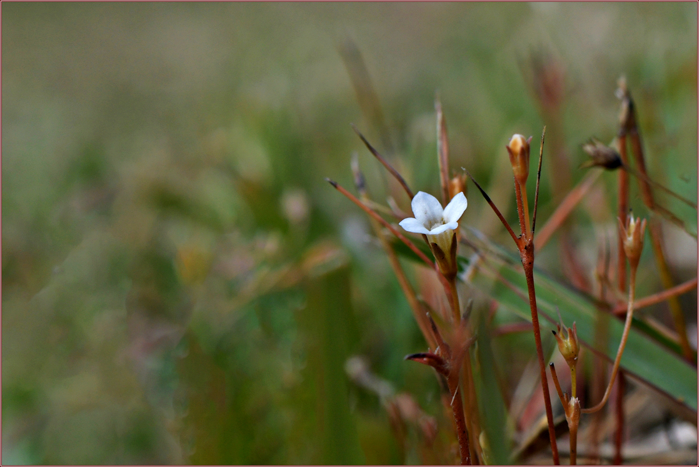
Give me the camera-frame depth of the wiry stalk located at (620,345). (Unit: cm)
5.9
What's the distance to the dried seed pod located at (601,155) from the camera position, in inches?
2.6
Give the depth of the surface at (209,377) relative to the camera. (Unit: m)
0.077
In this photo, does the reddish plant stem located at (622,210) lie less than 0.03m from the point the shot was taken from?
No.
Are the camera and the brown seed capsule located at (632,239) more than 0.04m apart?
Yes.
